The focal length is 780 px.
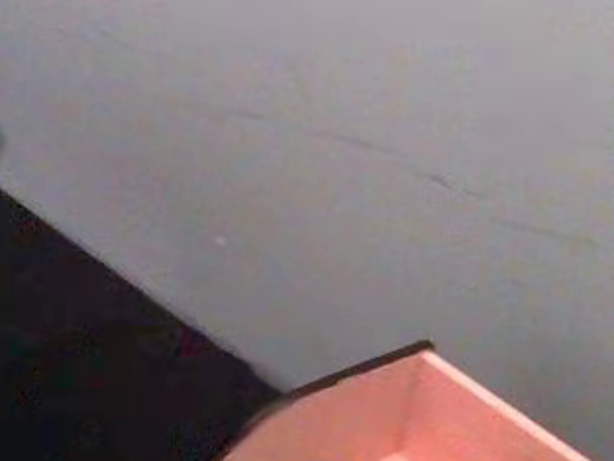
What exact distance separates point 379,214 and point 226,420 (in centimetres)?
16.5

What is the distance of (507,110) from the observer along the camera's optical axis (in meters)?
0.354

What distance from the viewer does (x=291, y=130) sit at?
44.8 centimetres

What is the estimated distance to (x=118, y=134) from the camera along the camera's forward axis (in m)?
0.574

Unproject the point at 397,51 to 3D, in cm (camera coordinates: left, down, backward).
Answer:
(-4.3, -8.6, -38.5)

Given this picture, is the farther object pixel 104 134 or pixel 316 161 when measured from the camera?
pixel 104 134

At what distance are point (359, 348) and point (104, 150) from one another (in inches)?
10.55

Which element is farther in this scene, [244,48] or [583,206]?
[244,48]

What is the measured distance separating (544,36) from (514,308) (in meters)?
0.126

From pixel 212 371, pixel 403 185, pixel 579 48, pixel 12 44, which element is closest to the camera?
pixel 579 48

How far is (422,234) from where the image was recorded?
403mm

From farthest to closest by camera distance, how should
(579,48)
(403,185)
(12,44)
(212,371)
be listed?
1. (12,44)
2. (212,371)
3. (403,185)
4. (579,48)

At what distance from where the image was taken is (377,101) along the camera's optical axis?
40.1cm

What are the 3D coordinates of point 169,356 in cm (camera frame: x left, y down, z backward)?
(9.6, 8.7, -52.8)

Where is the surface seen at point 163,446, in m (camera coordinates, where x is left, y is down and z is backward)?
(0.085, 0.128, -0.448)

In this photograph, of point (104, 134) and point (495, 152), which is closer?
point (495, 152)

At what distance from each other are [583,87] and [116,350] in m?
0.343

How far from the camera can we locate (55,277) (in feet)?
1.965

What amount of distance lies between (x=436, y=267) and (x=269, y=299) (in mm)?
137

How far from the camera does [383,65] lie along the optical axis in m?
0.394

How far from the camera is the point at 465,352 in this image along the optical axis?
1.324ft

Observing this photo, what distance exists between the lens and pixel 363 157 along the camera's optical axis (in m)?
0.417

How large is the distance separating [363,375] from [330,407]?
0.71 inches
